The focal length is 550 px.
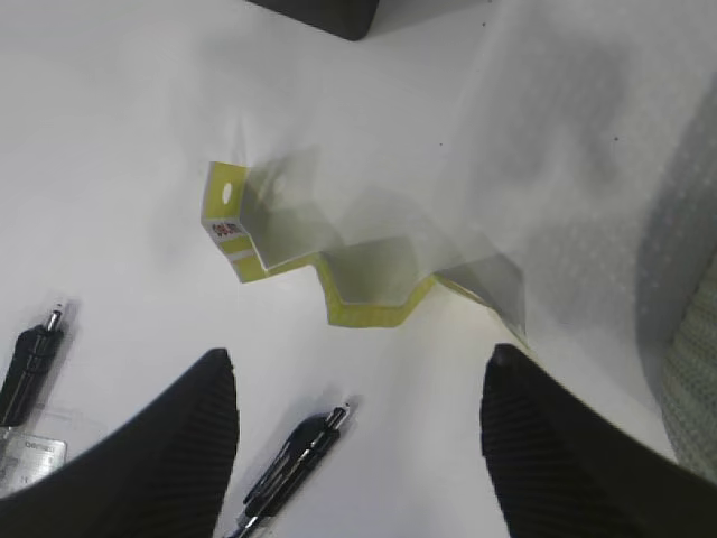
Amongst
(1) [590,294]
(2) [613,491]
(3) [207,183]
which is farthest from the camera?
(1) [590,294]

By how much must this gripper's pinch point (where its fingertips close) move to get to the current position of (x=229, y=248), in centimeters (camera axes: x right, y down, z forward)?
(-4.3, -2.5, 6.6)

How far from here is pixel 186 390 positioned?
9.6 cm

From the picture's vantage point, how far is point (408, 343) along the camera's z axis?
22.0cm

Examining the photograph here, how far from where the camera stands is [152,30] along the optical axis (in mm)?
215

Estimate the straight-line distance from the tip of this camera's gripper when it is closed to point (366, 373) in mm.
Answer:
105

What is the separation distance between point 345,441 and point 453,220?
10.0 centimetres

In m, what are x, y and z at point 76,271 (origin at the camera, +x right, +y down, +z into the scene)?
(-0.116, 0.010, 0.228)

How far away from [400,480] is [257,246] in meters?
0.112

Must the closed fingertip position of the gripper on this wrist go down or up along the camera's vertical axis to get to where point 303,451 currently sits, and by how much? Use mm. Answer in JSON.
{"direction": "down", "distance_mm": 55}

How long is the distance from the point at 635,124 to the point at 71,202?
0.729ft

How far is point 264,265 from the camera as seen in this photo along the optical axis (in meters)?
0.220

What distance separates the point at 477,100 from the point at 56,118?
0.546ft

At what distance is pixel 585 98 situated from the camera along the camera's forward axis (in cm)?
20.6

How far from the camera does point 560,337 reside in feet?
0.706

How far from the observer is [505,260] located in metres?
0.214

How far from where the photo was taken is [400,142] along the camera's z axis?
21.2 centimetres

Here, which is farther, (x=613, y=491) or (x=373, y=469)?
(x=373, y=469)

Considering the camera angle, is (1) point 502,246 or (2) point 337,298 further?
(1) point 502,246

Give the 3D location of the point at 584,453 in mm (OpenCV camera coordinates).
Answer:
(31, 28, 77)

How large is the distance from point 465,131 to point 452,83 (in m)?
0.019

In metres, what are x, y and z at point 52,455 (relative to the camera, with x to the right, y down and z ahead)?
(-0.128, 0.086, 0.230)

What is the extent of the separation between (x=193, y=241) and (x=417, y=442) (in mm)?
122

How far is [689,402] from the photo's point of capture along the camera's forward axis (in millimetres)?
186

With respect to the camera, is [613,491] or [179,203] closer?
[613,491]

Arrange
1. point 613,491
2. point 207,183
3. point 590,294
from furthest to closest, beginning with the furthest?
point 590,294 → point 207,183 → point 613,491

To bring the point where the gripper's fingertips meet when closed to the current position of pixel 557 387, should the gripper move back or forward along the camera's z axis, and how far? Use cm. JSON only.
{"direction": "back", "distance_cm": 2.5}
